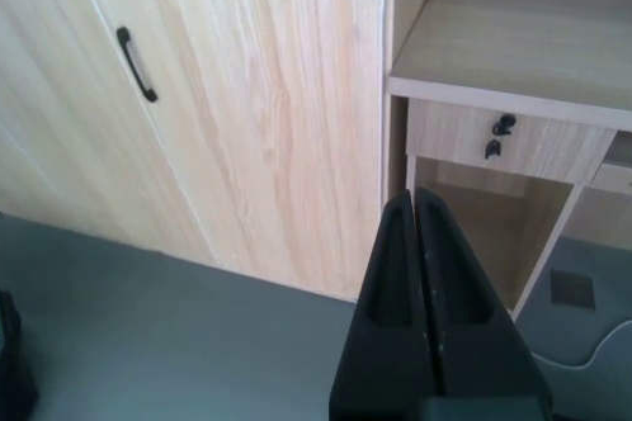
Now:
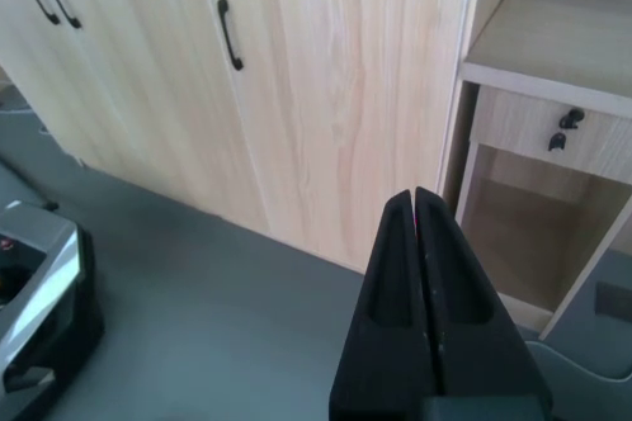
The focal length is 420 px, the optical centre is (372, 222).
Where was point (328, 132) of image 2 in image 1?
[259, 158]
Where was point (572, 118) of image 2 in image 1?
[505, 124]
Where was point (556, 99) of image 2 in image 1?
[486, 107]
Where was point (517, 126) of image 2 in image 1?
[451, 135]
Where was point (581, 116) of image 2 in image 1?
[513, 121]
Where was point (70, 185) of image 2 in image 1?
out of view
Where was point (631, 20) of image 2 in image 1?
[551, 19]
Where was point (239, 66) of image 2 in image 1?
[152, 98]
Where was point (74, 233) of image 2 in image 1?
out of view
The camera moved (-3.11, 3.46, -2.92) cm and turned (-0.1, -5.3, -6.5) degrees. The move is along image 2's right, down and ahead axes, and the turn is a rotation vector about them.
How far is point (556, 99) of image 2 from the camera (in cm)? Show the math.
In image 1: (486, 107)
Lens distortion: small
Corrected for the turn = (486, 107) rotated by (0.1, 5.3, 6.5) degrees = (542, 119)
Disparity in y = 119 - 99 = 20 px
Pixels from centre = 119 - 222 = -103 px
Depth = (focal length * move down - pixels from centre * move ahead) / disparity = (420 * 3.46 - (-103) * (-2.92)) / 20 = (1453.2 - 300.76) / 20 = 1152.44 / 20 = 57.6 cm
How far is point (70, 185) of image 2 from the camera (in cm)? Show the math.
In image 1: out of view, so can't triangulate
Estimated depth ~ 124.2 cm
